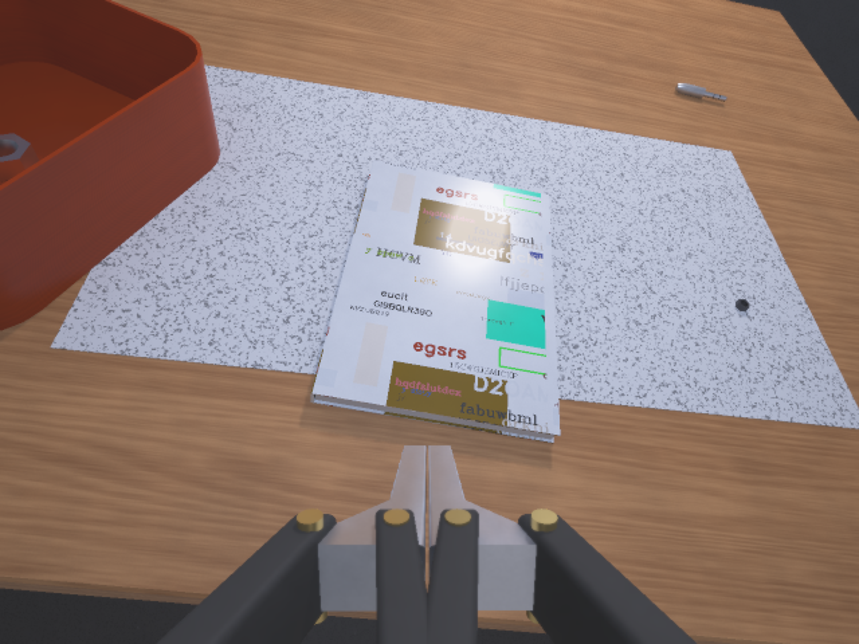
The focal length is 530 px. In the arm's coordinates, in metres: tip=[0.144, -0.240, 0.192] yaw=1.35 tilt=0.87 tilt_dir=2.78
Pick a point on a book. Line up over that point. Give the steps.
Book: pixel (446, 307)
Where the gripper would land, going straight down: (369, 598)
Gap right in the image ≈ 0.043 m
Gap up in the image ≈ 0.190 m
Image right, in the arm's axes = (cos(yaw), sin(yaw)) = (cos(1.35), sin(1.35)) = (0.219, 0.976)
Image up, in the arm's axes = (-sin(yaw), cos(yaw)) = (-0.976, 0.219)
Move = gap right * image right + gap up * image up = 0.043 * (0.219, 0.976) + 0.190 * (-0.976, 0.219) = (-0.176, 0.084) m
Target = tip + move = (0.144, -0.240) + (-0.176, 0.084) = (-0.032, -0.156) m
Length of the move = sqrt((-0.176)^2 + 0.084^2) = 0.195 m
Lined up before moving (within 0.02 m)? 0.195 >= 0.02, so no
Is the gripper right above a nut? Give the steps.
Nut: pixel (742, 305)
Where the gripper would land, going straight down: (369, 598)
Gap right in the image ≈ 0.307 m
Gap up in the image ≈ 0.234 m
Image right, in the arm's axes = (cos(yaw), sin(yaw)) = (cos(1.35), sin(1.35)) = (0.219, 0.976)
Image up, in the arm's axes = (-sin(yaw), cos(yaw)) = (-0.976, 0.219)
Move = gap right * image right + gap up * image up = 0.307 * (0.219, 0.976) + 0.234 * (-0.976, 0.219) = (-0.161, 0.351) m
Target = tip + move = (0.144, -0.240) + (-0.161, 0.351) = (-0.017, 0.111) m
Length of the move = sqrt((-0.161)^2 + 0.351^2) = 0.386 m
Lined up (within 0.02 m)? 0.386 >= 0.02, so no
